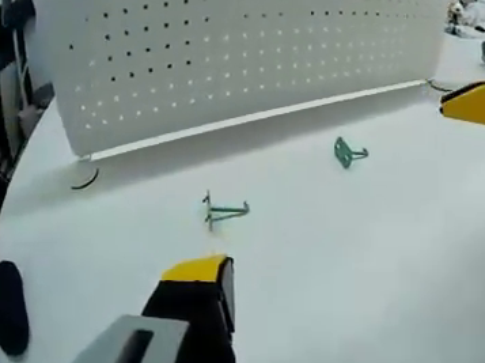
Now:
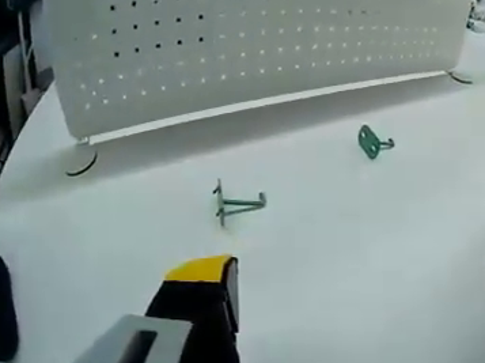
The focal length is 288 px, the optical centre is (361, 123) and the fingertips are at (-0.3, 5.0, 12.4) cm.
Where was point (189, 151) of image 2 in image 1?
[180, 165]
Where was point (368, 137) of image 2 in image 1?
[342, 148]
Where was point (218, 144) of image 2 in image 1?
[205, 159]
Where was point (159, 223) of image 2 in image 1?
[156, 230]
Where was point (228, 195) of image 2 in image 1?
[215, 203]
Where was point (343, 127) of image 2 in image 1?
[321, 139]
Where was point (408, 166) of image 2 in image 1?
[386, 174]
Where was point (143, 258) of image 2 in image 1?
[142, 264]
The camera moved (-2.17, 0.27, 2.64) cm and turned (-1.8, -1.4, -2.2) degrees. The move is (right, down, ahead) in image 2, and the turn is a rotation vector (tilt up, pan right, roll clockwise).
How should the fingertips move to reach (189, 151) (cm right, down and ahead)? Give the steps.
Same point in image 1: (180, 165)
Lens distortion: too large to triangulate
Depth by eye ≈ 26.8 cm
Right of the camera ≈ -18.4 cm
Down from the camera ≈ 3.0 cm
Offset = (right, down, depth) − fingertips = (-18.4, 3.0, 26.8) − (-0.3, 5.0, 12.4) = (-18.1, -2.0, 14.4) cm
Would closing now pinch that exact spot? no
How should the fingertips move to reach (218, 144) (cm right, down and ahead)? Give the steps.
Same point in image 1: (205, 159)
Lens distortion: too large to triangulate
Depth by eye ≈ 28.7 cm
Right of the camera ≈ -15.7 cm
Down from the camera ≈ 2.3 cm
Offset = (right, down, depth) − fingertips = (-15.7, 2.3, 28.7) − (-0.3, 5.0, 12.4) = (-15.4, -2.7, 16.3) cm
Would closing now pinch that exact spot? no
